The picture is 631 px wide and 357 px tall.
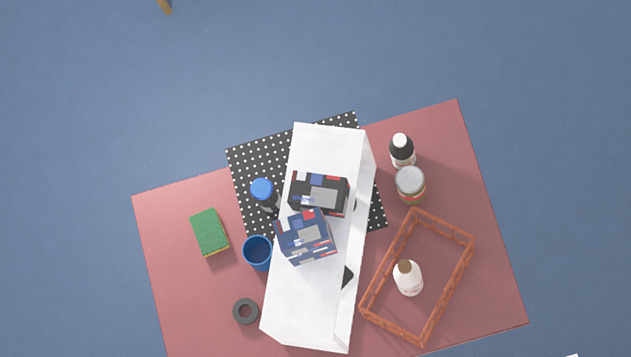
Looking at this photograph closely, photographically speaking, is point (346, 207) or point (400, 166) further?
point (400, 166)

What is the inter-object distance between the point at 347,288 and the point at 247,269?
245 mm

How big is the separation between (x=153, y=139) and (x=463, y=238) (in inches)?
51.30

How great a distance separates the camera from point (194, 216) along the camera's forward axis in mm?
2678

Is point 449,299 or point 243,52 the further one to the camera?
point 243,52

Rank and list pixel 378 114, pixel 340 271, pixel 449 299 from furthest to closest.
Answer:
pixel 378 114, pixel 449 299, pixel 340 271

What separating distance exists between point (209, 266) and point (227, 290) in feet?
0.240

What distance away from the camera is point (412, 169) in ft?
8.321

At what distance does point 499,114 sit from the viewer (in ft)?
11.224

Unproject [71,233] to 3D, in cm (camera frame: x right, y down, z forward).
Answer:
(-76.4, 17.1, 351.0)

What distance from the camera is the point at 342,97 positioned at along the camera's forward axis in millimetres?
3503

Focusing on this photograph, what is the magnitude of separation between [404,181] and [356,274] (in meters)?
0.251

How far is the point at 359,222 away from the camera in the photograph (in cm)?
263.0

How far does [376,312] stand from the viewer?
2588mm

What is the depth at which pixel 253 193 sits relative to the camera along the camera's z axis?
2.559 meters

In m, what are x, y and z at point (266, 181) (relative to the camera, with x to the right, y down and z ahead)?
(-0.111, 0.006, 2.562)

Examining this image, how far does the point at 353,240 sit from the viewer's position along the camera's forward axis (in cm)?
262.1
